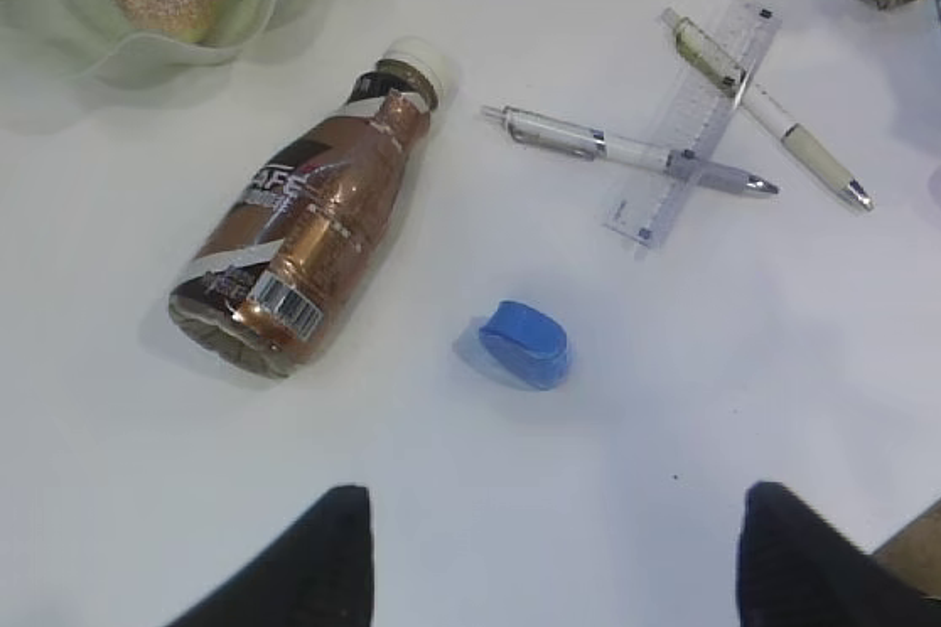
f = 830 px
* **est. length of the bottle at column 260, row 297:** 7 inches
* **depth of the bottle at column 260, row 297:** 12 inches
* **object width the bottle at column 260, row 297:** 2 inches
